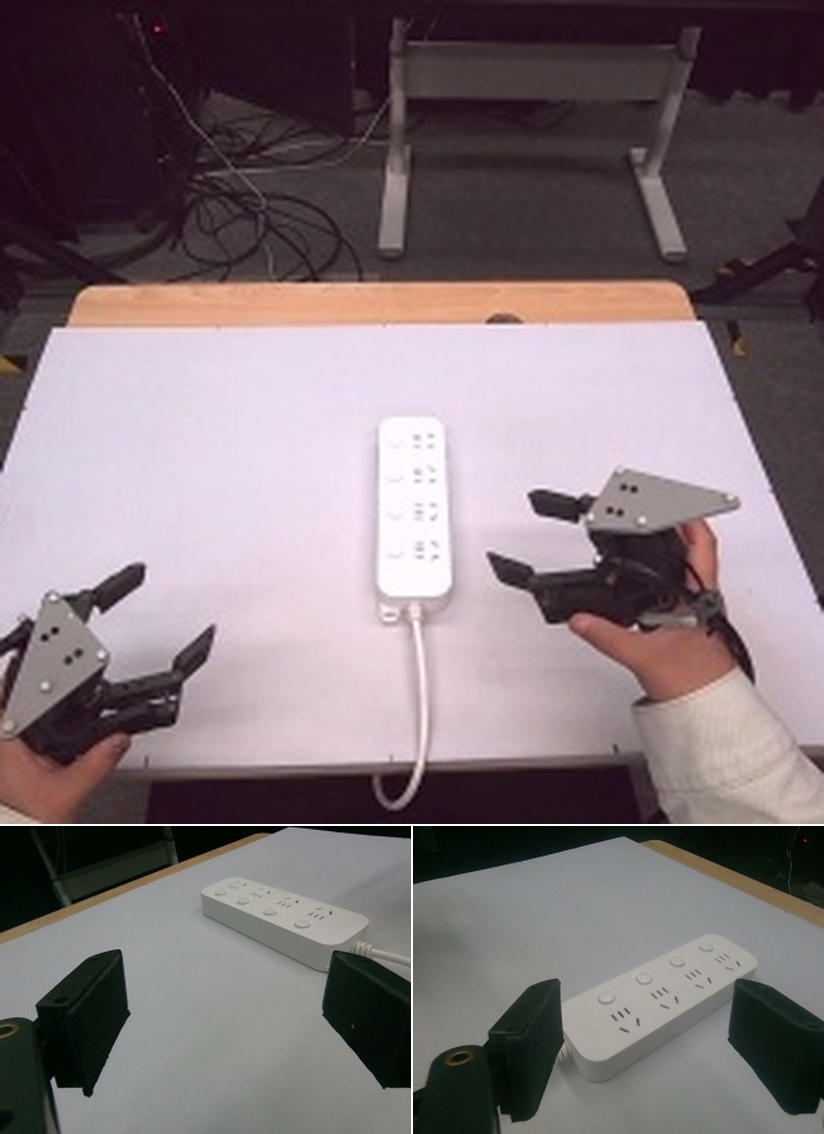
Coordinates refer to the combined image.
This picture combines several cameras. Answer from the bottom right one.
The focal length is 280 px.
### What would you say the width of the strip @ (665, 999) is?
It measures about 7.3cm.

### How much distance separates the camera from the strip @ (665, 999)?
The camera is 24.4cm from the strip @ (665, 999).

